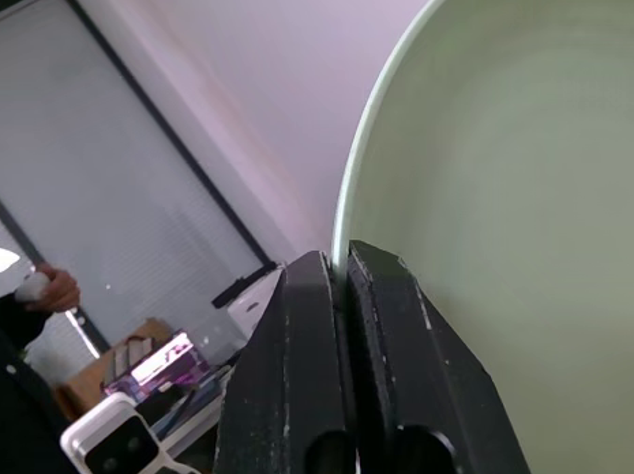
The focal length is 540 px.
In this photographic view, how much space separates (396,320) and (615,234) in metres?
0.093

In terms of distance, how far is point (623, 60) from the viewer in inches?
5.64

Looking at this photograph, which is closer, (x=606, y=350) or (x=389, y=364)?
(x=389, y=364)

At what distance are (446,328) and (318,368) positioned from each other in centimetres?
1.9

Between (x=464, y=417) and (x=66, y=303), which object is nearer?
(x=464, y=417)

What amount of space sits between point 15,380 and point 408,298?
3.254ft

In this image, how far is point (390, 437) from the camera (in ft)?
0.204

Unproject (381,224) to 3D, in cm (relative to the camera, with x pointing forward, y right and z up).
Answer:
(11.3, 1.3, 0.3)

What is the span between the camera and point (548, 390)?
127 millimetres

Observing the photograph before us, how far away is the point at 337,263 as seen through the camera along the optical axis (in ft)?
0.299

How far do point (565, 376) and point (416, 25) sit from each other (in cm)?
8.7

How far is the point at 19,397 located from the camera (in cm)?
88.5

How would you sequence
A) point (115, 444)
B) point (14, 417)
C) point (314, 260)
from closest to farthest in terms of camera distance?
1. point (314, 260)
2. point (115, 444)
3. point (14, 417)

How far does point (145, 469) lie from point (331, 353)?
31.3cm

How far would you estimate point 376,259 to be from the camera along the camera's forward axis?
0.283ft

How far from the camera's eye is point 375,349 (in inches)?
2.78

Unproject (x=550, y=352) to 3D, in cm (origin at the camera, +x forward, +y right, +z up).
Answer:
(12.9, 5.4, -2.7)

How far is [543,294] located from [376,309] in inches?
2.86

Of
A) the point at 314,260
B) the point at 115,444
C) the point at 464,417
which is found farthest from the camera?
the point at 115,444

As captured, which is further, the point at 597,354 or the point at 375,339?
the point at 597,354

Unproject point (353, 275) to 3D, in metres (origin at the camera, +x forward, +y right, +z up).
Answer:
(0.087, 0.006, -0.006)

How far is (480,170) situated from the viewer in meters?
0.128

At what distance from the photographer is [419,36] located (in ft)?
0.358
